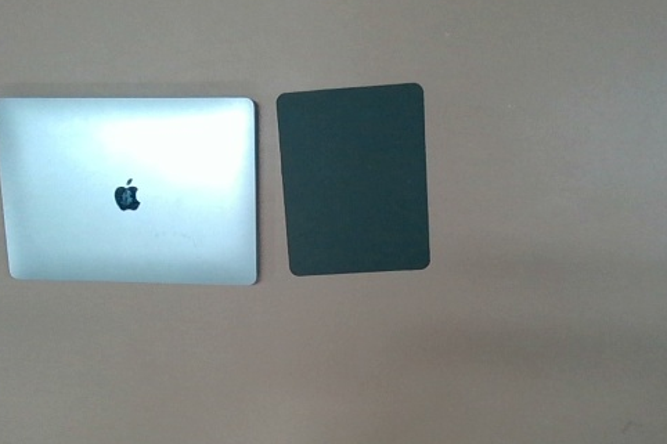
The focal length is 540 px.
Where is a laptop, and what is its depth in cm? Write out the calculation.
Pixel: (125, 190)
Opposite edges: (2, 191), (255, 191)
Apparent size = 255 − 2 = 253 px
True size ≈ 30.5 cm
Depth = focal length × true size / apparent size = 540 × 30.5 / 253 = 65.1 cm
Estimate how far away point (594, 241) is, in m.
0.612
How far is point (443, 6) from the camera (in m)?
0.577
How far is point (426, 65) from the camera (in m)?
0.588
